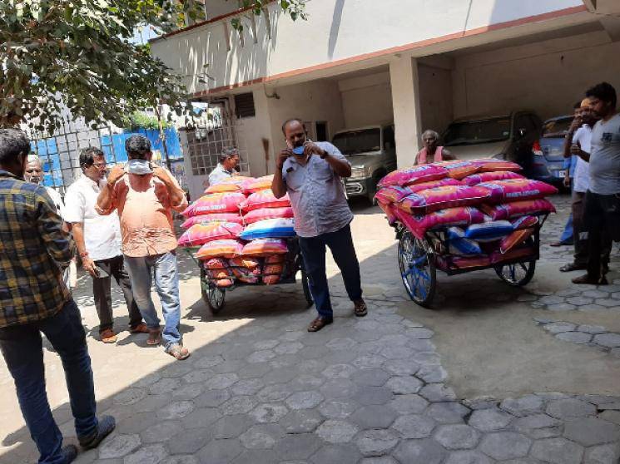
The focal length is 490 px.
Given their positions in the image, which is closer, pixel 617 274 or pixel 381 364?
pixel 381 364

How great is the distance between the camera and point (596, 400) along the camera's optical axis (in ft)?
8.98

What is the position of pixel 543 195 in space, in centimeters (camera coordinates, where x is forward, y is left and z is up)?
(417, -199, 31)

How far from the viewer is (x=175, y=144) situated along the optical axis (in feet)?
78.0

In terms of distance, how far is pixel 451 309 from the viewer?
14.3 ft

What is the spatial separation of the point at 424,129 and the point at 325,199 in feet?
30.5

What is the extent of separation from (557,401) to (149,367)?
116 inches

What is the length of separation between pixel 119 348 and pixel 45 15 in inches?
158

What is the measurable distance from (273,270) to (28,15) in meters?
4.12

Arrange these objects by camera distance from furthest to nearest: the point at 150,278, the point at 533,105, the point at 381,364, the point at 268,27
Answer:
the point at 533,105 > the point at 268,27 > the point at 150,278 > the point at 381,364

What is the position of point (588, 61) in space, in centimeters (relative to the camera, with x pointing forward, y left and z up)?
(1204, -686, 418)

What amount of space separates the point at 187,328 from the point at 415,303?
221 centimetres

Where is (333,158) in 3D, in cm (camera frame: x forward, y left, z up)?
(394, -19, 59)

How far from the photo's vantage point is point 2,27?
18.7ft

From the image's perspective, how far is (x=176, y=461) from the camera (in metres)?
2.69

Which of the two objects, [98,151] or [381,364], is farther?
[98,151]

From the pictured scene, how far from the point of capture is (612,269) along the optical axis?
4836mm

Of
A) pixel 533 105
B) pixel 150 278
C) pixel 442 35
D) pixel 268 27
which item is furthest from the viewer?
pixel 533 105

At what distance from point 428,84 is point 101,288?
10.7 m

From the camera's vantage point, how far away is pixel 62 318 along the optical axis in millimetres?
2686

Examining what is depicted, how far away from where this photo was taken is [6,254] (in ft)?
8.14

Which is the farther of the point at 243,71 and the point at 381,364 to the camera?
the point at 243,71

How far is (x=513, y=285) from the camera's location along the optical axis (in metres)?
4.71
